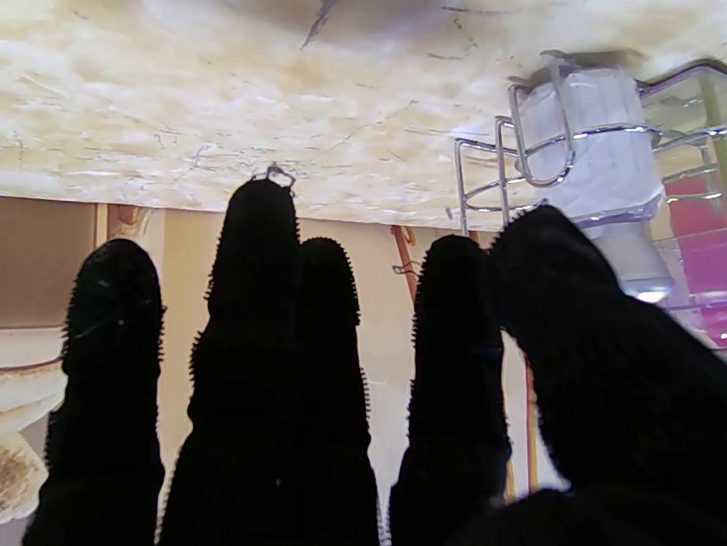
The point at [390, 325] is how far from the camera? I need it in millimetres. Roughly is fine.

Relative to the camera, the point at [390, 325] sits at a depth of 433 millimeters.

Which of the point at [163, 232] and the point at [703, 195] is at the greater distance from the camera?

In this photo, of the point at [163, 232] and the point at [703, 195], the more distant one is the point at [163, 232].

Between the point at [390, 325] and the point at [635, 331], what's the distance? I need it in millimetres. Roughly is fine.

The 3D distance between the point at [390, 325] and the point at [635, 331] comes to 372 millimeters.

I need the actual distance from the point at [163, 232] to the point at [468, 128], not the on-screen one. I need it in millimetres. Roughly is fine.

distance from the point at [163, 232] to the point at [468, 128] is roughly 234 millimeters

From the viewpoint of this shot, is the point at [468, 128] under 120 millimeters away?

No

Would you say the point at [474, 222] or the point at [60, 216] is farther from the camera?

Of the point at [474, 222] and the point at [60, 216], the more remote from the camera is the point at [474, 222].

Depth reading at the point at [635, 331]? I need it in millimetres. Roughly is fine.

The depth of the point at [635, 331] is 63 millimeters.

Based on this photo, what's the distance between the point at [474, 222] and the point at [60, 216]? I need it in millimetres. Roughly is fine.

The straight-line distance between the point at [474, 222] and the point at [60, 216] is 354 millimeters.

